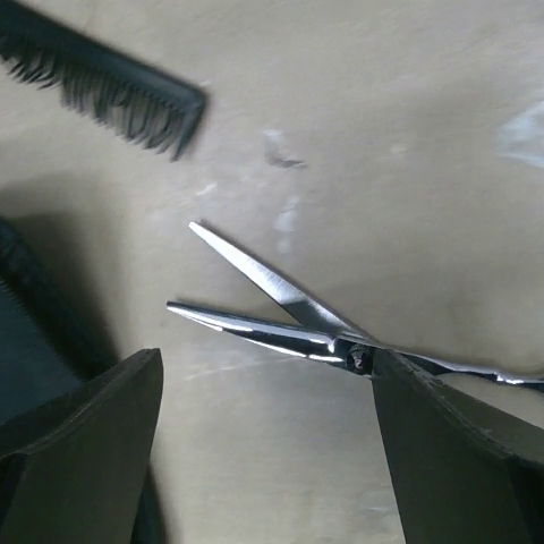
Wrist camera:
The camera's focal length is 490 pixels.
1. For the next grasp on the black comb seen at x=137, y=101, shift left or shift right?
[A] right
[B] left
[B] left
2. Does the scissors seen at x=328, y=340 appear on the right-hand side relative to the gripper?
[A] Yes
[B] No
[A] Yes
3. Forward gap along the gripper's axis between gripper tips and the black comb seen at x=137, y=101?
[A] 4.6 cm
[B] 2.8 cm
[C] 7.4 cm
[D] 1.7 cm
[C] 7.4 cm
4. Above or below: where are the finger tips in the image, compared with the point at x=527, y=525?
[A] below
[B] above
[B] above
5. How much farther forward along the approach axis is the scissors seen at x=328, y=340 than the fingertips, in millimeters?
15 mm
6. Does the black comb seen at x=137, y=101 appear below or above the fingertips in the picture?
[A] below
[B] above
[B] above
